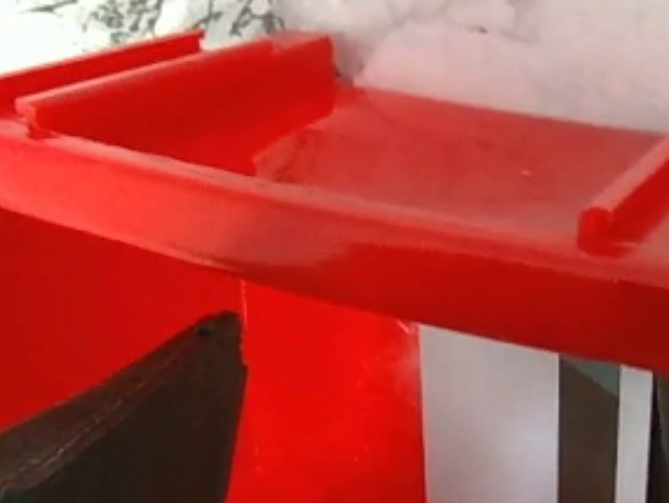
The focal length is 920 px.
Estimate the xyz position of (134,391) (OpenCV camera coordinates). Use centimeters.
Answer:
(-2.3, 1.7, 11.6)

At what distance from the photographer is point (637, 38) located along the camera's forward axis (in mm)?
144

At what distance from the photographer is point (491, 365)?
18.4 centimetres

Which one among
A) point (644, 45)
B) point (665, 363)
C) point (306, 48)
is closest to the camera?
point (665, 363)

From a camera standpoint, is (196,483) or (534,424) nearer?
(196,483)

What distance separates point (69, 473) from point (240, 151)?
7.0cm

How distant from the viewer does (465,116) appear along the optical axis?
0.16 meters

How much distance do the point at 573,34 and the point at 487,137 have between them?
2.4 cm

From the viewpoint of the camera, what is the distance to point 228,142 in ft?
0.49

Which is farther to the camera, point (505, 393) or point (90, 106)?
point (505, 393)

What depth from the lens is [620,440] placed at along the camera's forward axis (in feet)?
0.55

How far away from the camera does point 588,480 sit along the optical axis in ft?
0.58

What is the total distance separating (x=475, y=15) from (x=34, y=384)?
0.324 feet

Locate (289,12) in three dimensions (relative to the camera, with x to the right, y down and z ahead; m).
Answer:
(-0.008, -0.047, 0.183)

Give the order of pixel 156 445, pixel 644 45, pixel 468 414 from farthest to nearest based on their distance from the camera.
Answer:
pixel 468 414 → pixel 644 45 → pixel 156 445

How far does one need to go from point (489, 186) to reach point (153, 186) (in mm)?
44

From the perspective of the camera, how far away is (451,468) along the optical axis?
20.0cm

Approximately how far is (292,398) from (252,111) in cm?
7.6

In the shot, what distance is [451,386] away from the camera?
19.2 cm

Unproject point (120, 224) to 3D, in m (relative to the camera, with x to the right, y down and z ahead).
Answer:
(-0.024, -0.003, 0.110)

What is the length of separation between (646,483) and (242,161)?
0.306 ft

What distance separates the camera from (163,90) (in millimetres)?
139

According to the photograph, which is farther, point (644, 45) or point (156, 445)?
point (644, 45)
